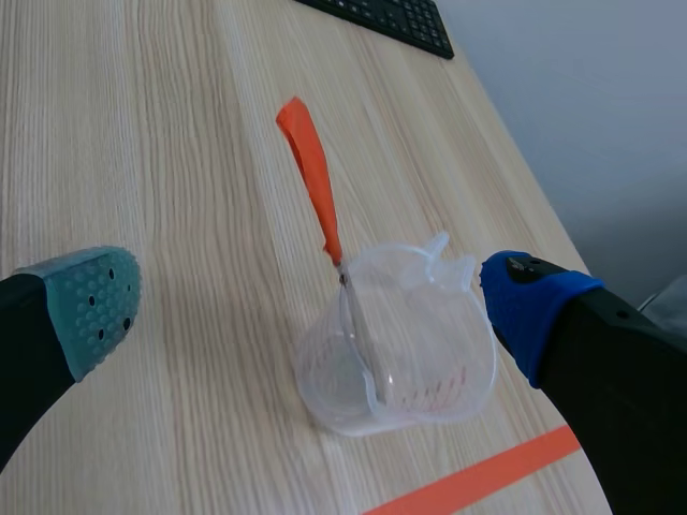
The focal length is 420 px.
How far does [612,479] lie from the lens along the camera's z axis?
75mm

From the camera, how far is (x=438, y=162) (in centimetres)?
45.1

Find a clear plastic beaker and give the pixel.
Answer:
(399, 346)

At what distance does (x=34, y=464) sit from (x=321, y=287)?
0.582ft

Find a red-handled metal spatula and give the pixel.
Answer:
[309, 173]

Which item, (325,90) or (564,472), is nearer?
(564,472)

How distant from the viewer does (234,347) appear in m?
0.24

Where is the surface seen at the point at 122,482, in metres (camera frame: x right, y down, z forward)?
(-0.102, 0.102, 0.187)

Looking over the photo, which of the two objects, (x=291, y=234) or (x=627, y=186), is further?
(x=627, y=186)

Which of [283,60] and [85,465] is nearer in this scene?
[85,465]

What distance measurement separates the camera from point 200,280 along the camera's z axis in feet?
0.83

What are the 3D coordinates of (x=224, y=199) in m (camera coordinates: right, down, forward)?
(-0.087, -0.039, 0.291)

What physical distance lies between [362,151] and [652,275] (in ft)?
2.53

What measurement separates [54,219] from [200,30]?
228 millimetres

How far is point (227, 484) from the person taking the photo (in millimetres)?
206

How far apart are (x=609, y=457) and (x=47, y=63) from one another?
1.174ft

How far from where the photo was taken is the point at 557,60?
26.48 inches

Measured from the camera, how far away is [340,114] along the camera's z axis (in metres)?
0.41

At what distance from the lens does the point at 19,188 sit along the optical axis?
22.7 centimetres
